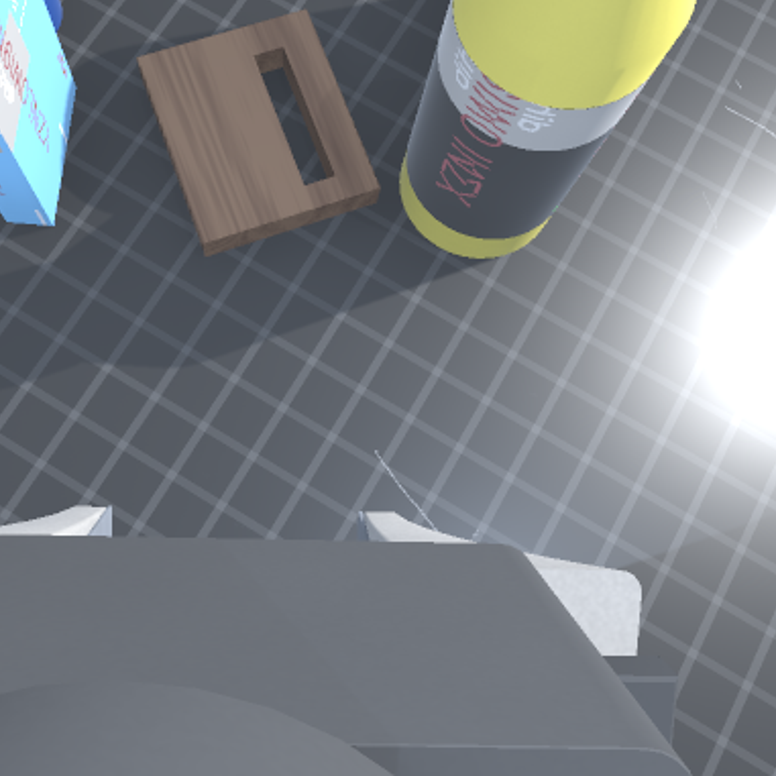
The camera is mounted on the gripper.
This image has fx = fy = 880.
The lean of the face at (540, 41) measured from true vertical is 23°.
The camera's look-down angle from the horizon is 74°.
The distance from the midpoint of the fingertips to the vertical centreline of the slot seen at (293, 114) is 0.139 m.
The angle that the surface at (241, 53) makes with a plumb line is 90°.
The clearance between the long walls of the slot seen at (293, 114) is 0.010 m.
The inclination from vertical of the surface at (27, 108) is 0°.
